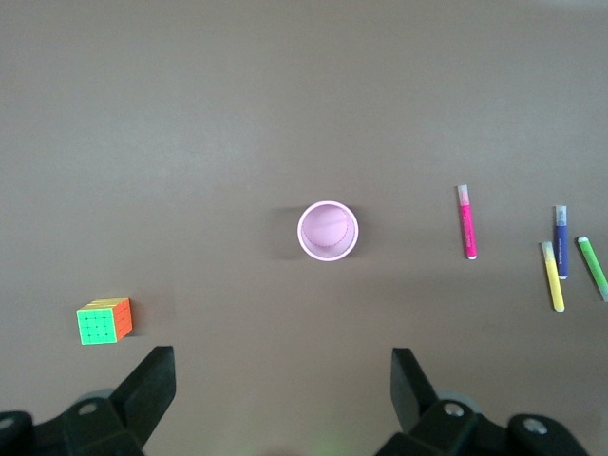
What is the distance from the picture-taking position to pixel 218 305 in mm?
663

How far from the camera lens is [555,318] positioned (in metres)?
0.668

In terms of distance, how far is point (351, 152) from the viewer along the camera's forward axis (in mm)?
631

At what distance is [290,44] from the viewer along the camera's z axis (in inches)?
23.93

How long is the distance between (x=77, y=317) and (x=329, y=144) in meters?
0.550

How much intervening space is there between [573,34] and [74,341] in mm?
1020

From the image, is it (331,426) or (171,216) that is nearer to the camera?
(171,216)

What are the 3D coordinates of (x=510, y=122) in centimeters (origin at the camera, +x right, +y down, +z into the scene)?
(34.9, -18.8, 62.5)

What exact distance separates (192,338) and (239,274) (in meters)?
0.151

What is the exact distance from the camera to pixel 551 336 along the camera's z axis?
672mm

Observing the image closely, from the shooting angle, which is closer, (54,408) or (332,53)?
(332,53)

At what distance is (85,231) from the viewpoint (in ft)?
2.119

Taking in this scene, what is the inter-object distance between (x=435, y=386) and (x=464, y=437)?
0.665 m

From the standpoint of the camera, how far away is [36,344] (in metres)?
0.671

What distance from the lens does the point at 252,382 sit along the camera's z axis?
68.2 cm

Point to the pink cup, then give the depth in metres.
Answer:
(328,230), 0.644 metres

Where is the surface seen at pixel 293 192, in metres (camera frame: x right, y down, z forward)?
(-0.024, -0.069, 0.639)
